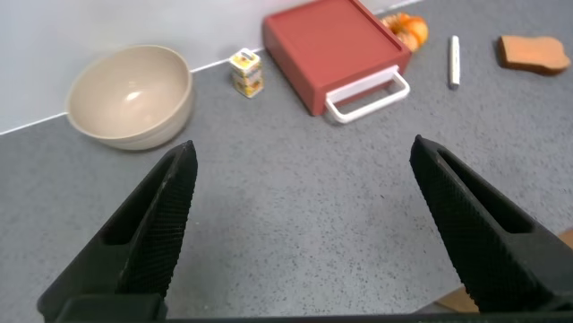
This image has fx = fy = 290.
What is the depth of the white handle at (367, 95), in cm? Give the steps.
True size: about 6.2 cm
Opposite edges: (360, 78), (374, 111)
Size in pixels = sqrt((374 - 360)^2 + (111 - 78)^2) = 36 px
Depth = focal length * true size / size in pixels = 290 * 6.2 / 36 = 49.9 cm
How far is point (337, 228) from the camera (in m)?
0.440
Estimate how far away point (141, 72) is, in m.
0.533
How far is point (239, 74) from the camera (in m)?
0.520
